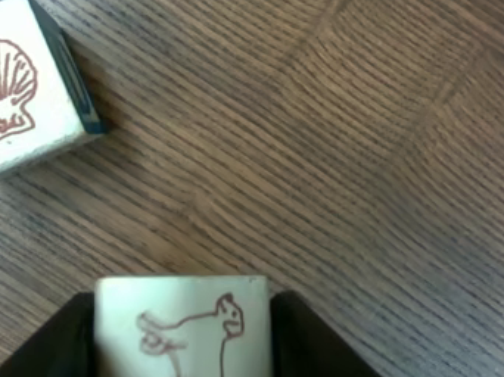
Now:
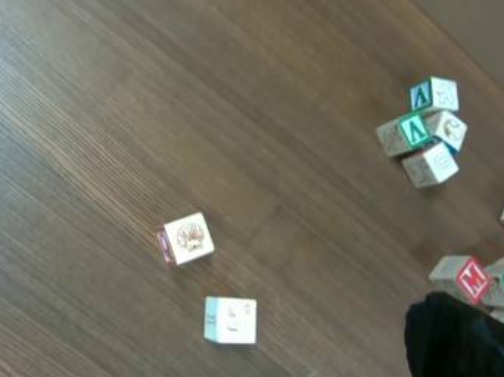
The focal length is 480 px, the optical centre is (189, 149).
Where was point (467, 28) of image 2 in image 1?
out of view
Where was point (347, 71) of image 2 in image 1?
out of view
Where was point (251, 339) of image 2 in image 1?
out of view
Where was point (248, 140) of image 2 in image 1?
out of view
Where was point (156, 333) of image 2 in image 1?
out of view
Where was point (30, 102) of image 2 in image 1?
out of view
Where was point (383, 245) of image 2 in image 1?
out of view
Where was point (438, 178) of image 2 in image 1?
out of view
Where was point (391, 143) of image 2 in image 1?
out of view
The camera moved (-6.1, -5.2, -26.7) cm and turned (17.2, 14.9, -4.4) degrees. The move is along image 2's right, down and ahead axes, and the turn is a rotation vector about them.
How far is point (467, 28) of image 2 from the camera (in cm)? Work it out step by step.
Same point in image 1: out of view, so can't triangulate
Estimated depth ≈ 49.8 cm
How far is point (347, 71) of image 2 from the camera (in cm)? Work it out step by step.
Same point in image 1: out of view, so can't triangulate
Estimated depth ≈ 46.2 cm
